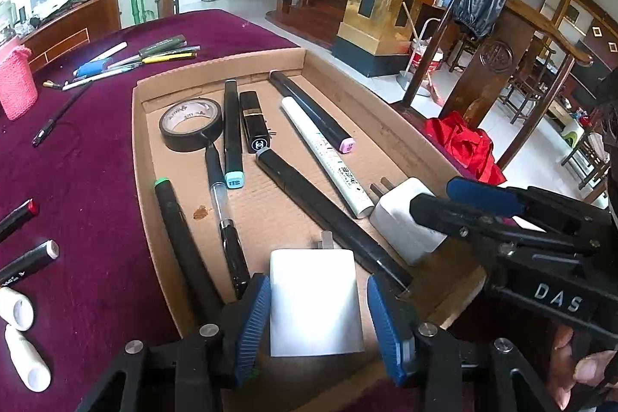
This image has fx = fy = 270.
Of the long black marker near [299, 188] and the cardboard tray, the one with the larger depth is the long black marker.
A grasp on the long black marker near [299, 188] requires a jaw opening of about 1.7 cm.
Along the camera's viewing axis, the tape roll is 19.4 cm out.
